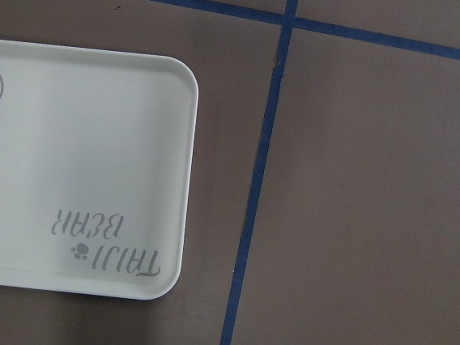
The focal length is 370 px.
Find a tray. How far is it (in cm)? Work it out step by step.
Pixel: (68, 140)
Endpoints: (47, 289), (71, 48)
Size in pixels = sqrt((71 - 47)**2 + (289 - 48)**2) = 242 px
Real size ~ 22.5 cm
Depth = focal length * real size / size in pixels = 370 * 22.5 / 242 = 34.4 cm
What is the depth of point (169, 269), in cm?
35.2
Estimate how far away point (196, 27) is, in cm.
35.0
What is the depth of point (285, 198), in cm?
35.4
